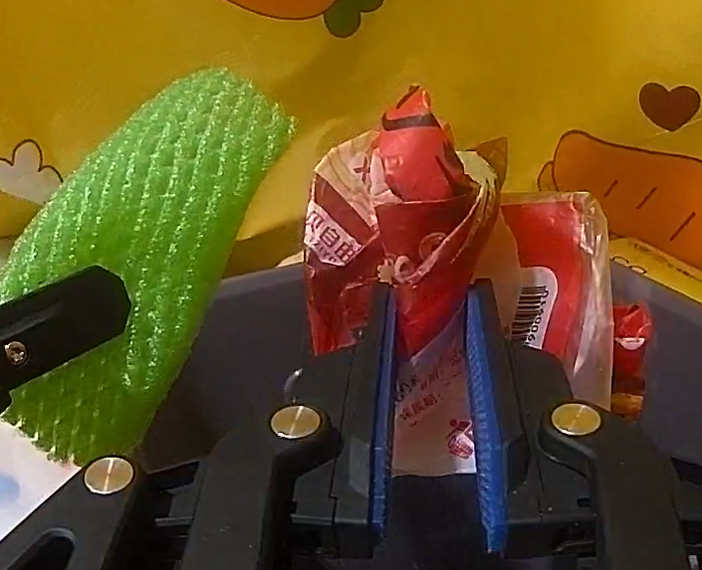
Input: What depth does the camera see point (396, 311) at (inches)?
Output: 4.6in.
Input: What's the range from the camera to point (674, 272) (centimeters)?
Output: 37.2cm.
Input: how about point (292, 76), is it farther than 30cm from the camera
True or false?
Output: True.
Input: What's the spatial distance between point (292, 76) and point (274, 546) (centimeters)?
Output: 47.2cm.
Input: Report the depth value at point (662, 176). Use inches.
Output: 13.7in.
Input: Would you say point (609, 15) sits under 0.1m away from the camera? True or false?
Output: False.
